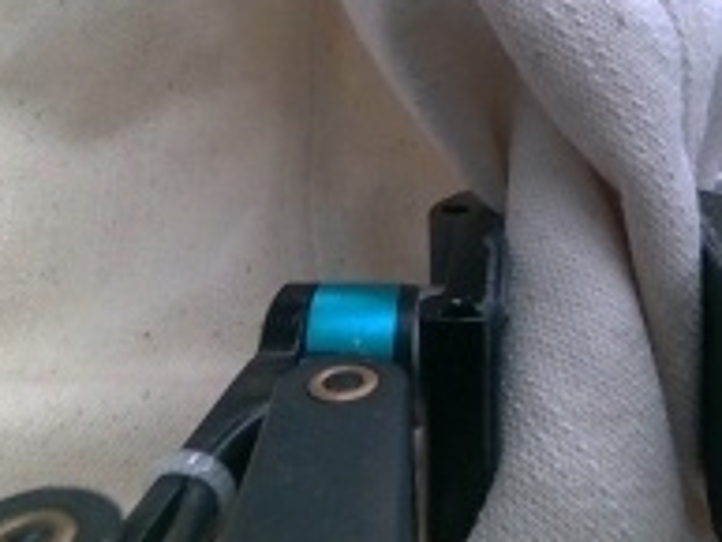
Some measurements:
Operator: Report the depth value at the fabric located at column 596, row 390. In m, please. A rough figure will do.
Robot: Somewhere near 0.08 meters.
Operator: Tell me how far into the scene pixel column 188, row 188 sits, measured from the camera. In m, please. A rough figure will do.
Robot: That's 0.17 meters.
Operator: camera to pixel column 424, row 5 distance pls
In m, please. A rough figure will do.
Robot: About 0.09 meters.
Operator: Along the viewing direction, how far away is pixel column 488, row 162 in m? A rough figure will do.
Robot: Depth: 0.10 meters.
